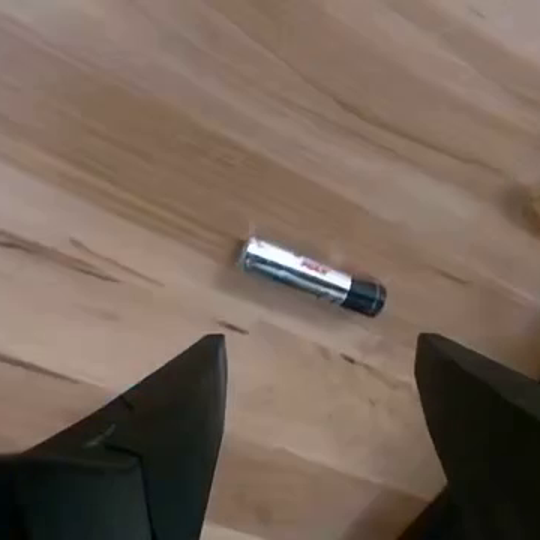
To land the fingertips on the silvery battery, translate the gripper 0 centimetres left, 1 centimetre up and 3 centimetres forward.
